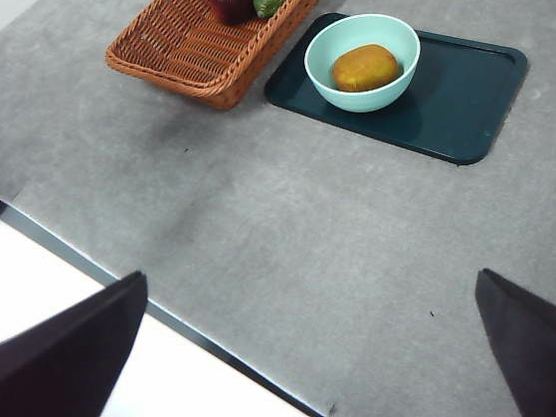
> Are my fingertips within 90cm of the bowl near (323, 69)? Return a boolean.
true
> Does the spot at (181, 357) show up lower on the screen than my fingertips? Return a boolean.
True.
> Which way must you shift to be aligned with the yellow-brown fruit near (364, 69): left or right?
Right, that's it.
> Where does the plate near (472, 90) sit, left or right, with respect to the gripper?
Right!
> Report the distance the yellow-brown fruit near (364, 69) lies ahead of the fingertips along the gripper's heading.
About 14.7in, forward only.
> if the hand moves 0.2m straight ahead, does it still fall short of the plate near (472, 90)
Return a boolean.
true
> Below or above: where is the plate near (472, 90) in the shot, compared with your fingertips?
The plate near (472, 90) appears above the fingertips in the shot.
